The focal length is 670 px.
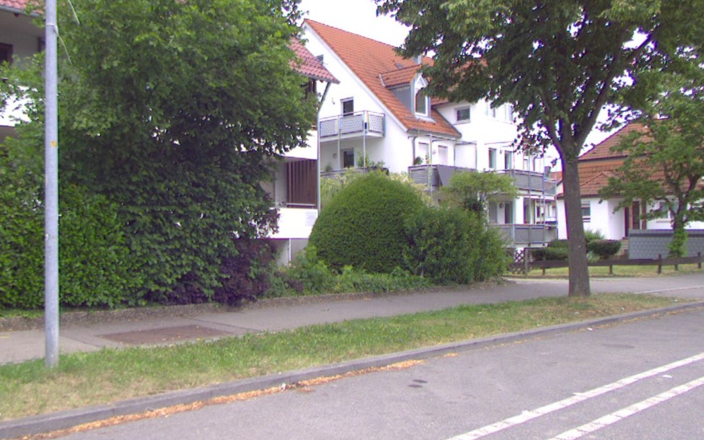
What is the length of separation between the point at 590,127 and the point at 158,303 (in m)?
9.19

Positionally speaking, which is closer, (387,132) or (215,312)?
(215,312)

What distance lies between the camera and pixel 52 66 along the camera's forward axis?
5926 mm

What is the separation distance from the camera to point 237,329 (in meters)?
9.29

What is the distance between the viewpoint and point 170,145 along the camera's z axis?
10057 mm

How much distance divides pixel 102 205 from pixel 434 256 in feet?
28.5

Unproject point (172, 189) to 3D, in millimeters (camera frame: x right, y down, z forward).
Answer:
(-2859, -483, 10336)

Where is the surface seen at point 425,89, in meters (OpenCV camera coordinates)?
(1.60, -2.83, 15.61)

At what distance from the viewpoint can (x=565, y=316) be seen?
1204cm

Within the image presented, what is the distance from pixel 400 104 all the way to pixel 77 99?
27216mm

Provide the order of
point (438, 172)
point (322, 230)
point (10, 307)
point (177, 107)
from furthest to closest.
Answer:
point (438, 172), point (322, 230), point (177, 107), point (10, 307)

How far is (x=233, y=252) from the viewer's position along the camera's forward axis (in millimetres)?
11608

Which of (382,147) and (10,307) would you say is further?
(382,147)

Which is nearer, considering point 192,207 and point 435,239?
point 192,207

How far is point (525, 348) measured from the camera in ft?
30.5

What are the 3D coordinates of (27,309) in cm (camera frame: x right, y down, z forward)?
(-447, 120, 865)

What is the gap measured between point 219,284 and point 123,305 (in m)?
1.79

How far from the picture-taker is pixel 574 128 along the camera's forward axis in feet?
47.2

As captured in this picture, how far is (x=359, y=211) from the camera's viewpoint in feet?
55.2

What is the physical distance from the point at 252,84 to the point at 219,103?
2.01 ft

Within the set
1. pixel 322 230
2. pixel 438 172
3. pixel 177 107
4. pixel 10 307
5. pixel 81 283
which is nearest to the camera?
pixel 10 307

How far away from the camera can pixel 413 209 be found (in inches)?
661

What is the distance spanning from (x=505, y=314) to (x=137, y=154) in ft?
21.8
